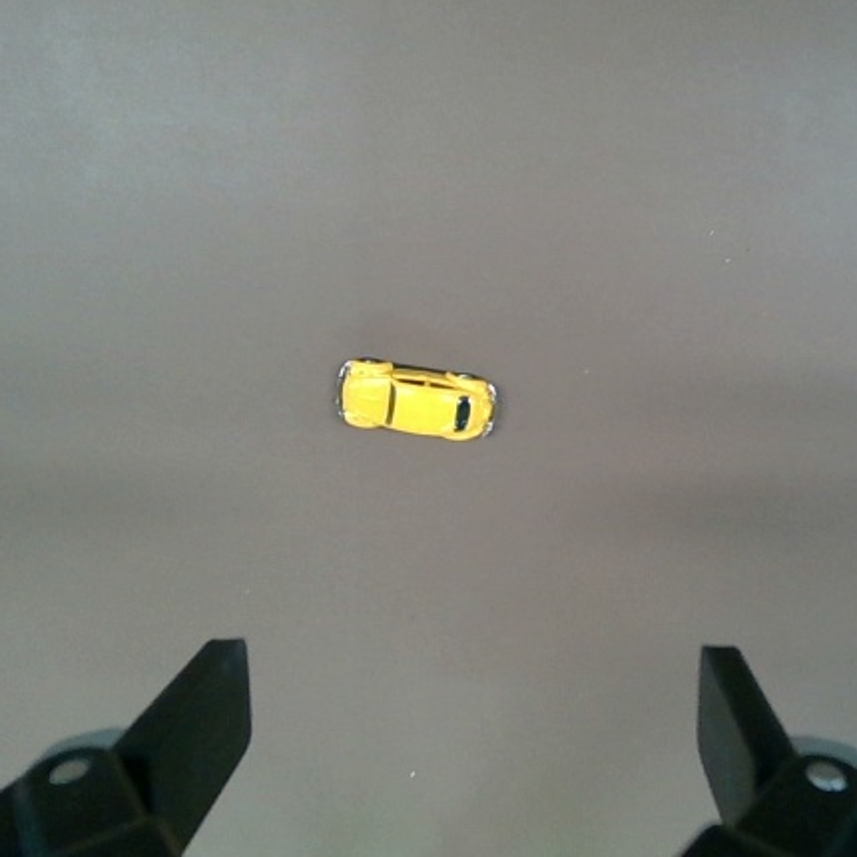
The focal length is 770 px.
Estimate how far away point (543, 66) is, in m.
0.519
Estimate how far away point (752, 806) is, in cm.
10.9
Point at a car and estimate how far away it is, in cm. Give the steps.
Location: (395, 397)
Edges: (338, 389), (494, 410)
Span in the image = sqrt((494 - 338)**2 + (410 - 389)**2) = 157 px
Physical span ~ 11.0 cm
Distance from the camera = focal length * physical span / span in the image = 770 * 11.0 / 157 = 53.9 cm
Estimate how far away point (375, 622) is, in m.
0.596
